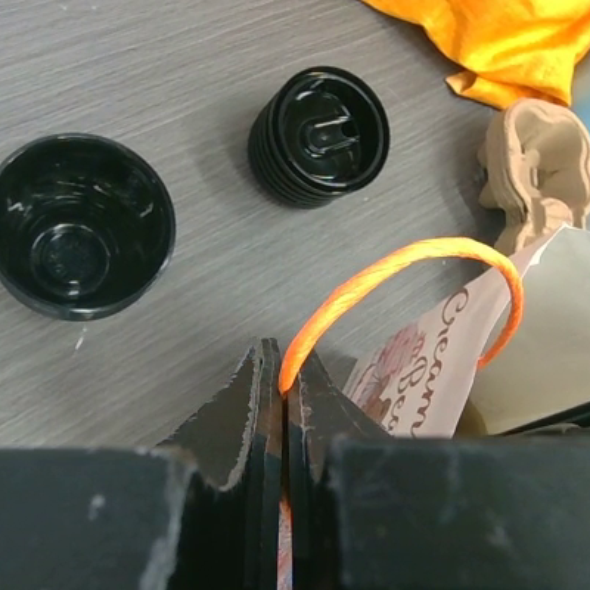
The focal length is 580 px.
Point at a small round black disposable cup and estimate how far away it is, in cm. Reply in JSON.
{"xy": [78, 214], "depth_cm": 34.4}
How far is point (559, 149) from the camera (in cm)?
53.5
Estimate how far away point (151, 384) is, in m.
0.395
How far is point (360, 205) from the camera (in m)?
0.489
